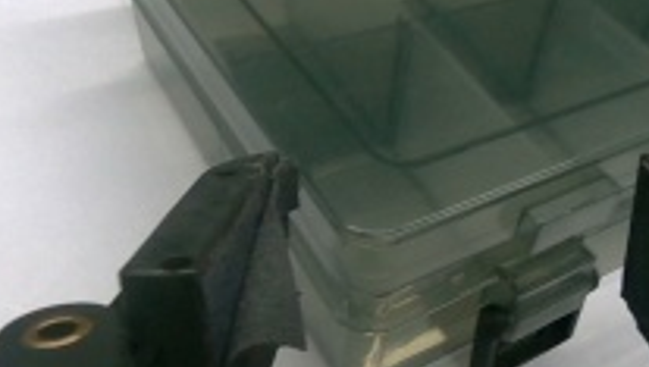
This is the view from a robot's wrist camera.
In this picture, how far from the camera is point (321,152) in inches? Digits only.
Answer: 4.4
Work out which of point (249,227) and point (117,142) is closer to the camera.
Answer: point (249,227)
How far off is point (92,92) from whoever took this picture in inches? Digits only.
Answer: 8.0
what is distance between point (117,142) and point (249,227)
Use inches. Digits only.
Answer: 4.3
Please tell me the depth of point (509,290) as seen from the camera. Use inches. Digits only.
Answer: 4.8
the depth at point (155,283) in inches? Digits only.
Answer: 3.0
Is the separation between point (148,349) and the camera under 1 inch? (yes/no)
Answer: no
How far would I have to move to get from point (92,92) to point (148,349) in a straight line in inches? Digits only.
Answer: 5.5
